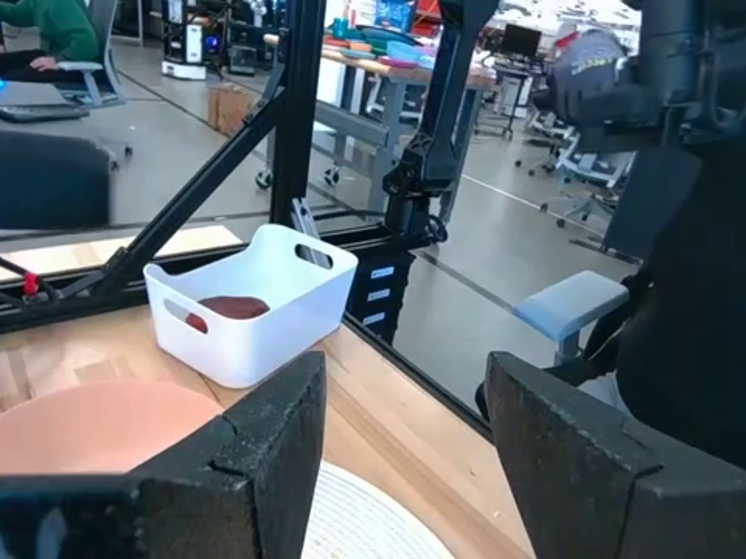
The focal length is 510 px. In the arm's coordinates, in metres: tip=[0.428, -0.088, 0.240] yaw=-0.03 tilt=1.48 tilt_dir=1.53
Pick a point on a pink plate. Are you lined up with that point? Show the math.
Pink plate: at (89, 429)
Where the gripper would land if lowered straight down: below the picture
Offset right in the picture: about -0.176 m
Offset up in the picture: about 0.180 m
Picture right, in the arm's axes = (cos(yaw), sin(yaw)) = (cos(-0.03), sin(-0.03)) = (1.000, -0.030)
Picture up, in the arm's axes = (-sin(yaw), cos(yaw)) = (0.030, 1.000)
Move = offset right * picture right + offset up * picture up = -0.176 * (1.000, -0.030) + 0.180 * (0.030, 1.000) = (-0.171, 0.185) m
Goal = tip + move = (0.428, -0.088) + (-0.171, 0.185) = (0.257, 0.097) m
Length of the move = sqrt((-0.171)^2 + 0.185^2) = 0.252 m
Lined up (within 0.02 m)? 0.252 >= 0.02, so no
